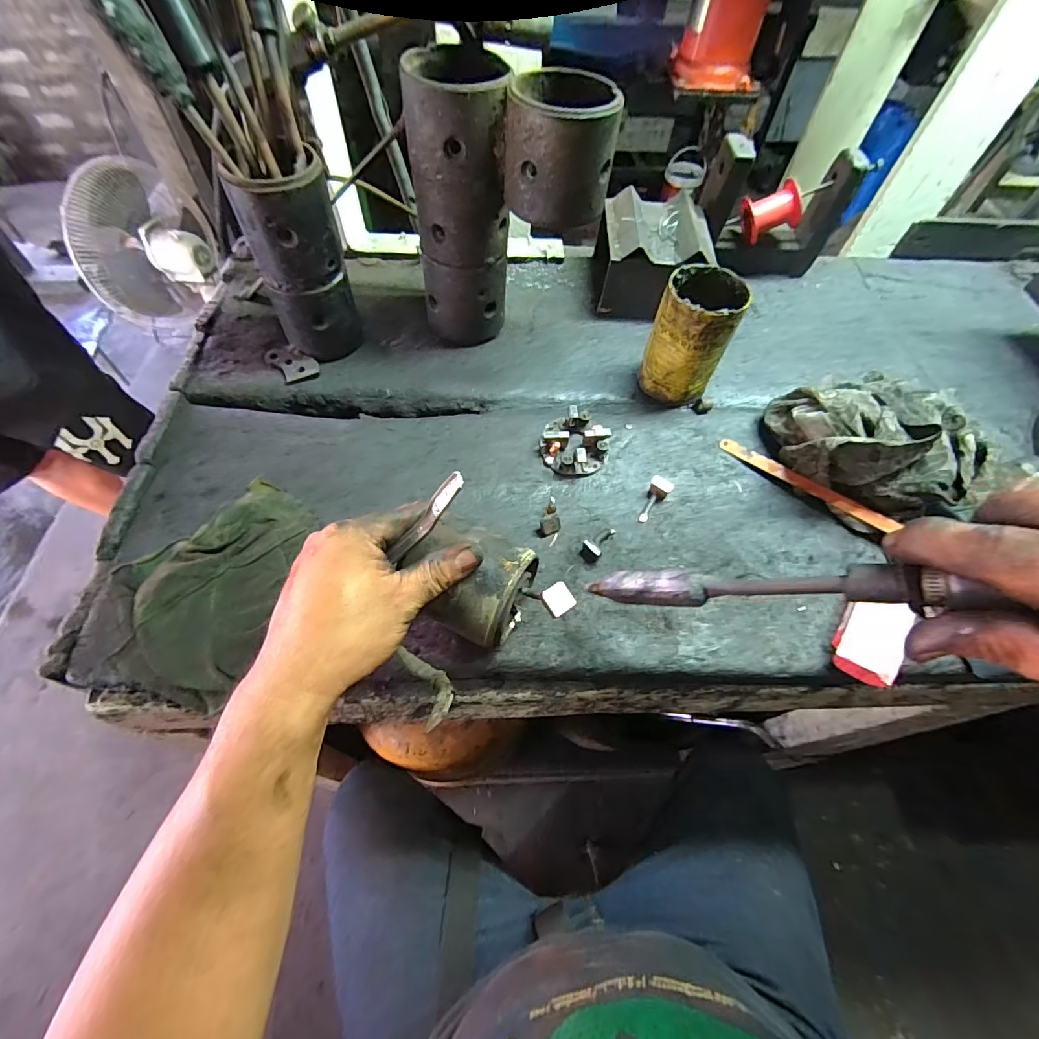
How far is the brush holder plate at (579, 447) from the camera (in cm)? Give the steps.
Edges: (546, 425), (602, 466)
Real span ≈ 7.0 cm
Span in the image = √((602 - 546)² + (466 - 425)²) = 69 px
Focal length ≈ 470 px
Depth = focal length × real span / span in the image = 470 × 7.0 / 69 = 47.7 cm
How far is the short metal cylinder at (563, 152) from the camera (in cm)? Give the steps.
Edges: (559, 67), (559, 236)
Real span ≈ 14.1 cm
Span in the image = 236 - 67 = 169 px
Depth = focal length × real span / span in the image = 470 × 14.1 / 169 = 39.2 cm
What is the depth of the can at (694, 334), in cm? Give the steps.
Edges: (720, 266), (661, 403)
Real span ≈ 15.3 cm
Span in the image = √((720 - 661)² + (403 - 266)²) = 149 px
Depth = focal length × real span / span in the image = 470 × 15.3 / 149 = 48.3 cm
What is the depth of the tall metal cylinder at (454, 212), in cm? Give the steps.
Edges: (454, 43), (454, 346)
Real span ≈ 30.0 cm
Span in the image = 346 - 43 = 303 px
Depth = focal length × real span / span in the image = 470 × 30.0 / 303 = 46.5 cm
